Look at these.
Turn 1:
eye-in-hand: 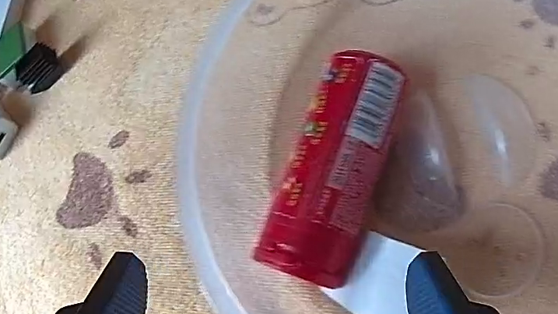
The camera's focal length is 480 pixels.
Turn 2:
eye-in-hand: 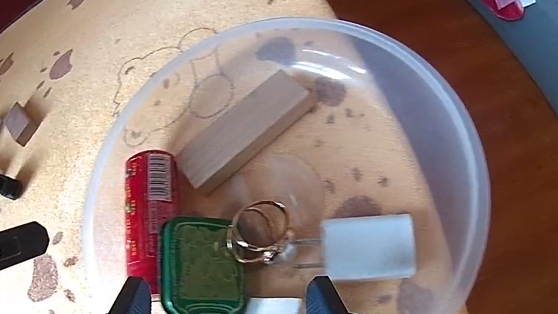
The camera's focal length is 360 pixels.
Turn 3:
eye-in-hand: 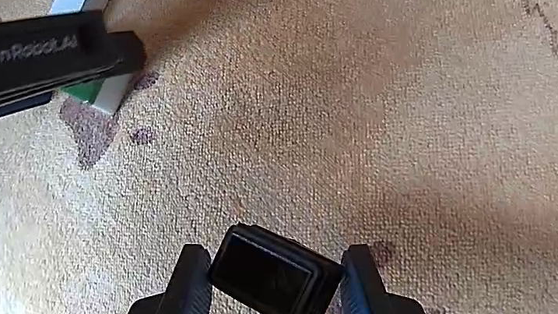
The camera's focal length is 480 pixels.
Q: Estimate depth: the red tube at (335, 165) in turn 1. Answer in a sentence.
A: The red tube at (335, 165) in turn 1 lies at roughly 17.1 cm from the camera.
